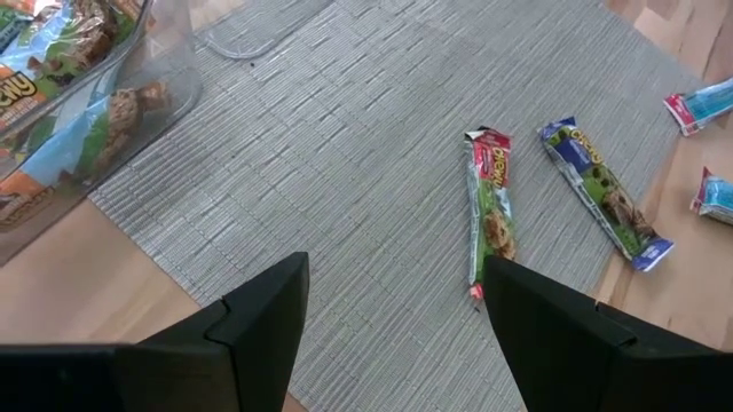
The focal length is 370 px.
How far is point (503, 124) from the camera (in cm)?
33.9
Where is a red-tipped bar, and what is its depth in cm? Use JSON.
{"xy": [488, 205], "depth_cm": 28.7}
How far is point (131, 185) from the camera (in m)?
0.26
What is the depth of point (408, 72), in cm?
33.9
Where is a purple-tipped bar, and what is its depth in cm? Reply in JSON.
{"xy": [603, 191], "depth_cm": 31.7}
